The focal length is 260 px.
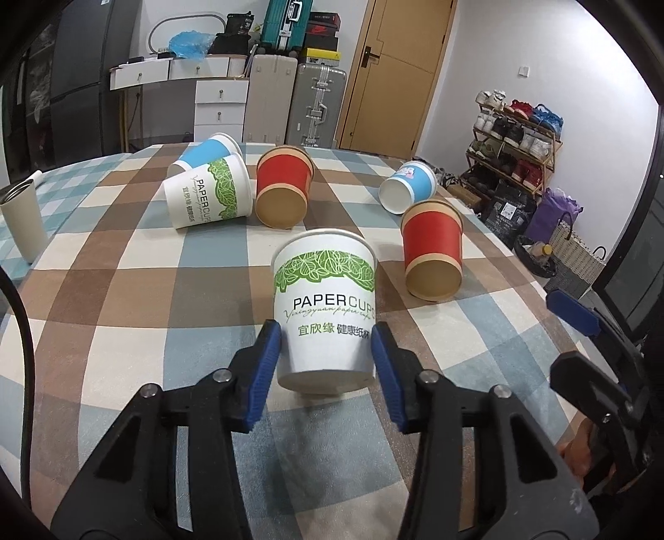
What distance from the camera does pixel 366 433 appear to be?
150mm

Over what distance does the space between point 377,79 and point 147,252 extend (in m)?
3.179

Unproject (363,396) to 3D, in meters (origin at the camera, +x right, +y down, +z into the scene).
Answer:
(0.027, 0.100, 0.173)

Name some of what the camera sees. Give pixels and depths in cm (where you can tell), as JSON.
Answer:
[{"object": "checked tablecloth", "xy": [125, 265], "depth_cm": 20.8}, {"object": "grey tumbler", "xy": [23, 226]}]

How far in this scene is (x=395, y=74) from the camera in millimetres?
2405

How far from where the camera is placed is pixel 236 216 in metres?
0.292

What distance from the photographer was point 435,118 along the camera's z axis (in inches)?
114.32

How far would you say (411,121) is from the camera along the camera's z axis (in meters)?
2.889

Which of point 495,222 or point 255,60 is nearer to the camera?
point 255,60

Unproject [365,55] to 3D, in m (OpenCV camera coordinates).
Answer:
(0.440, -2.370, 2.167)

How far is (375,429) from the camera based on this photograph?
0.500 ft

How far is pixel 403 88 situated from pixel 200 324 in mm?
3430

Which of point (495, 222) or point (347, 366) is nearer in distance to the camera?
point (347, 366)

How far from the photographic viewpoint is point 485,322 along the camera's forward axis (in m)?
0.255

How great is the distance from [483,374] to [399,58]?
3.386 meters

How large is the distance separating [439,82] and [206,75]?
116.19 inches

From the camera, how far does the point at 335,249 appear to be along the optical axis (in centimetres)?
13.9

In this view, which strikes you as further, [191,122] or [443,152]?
[443,152]
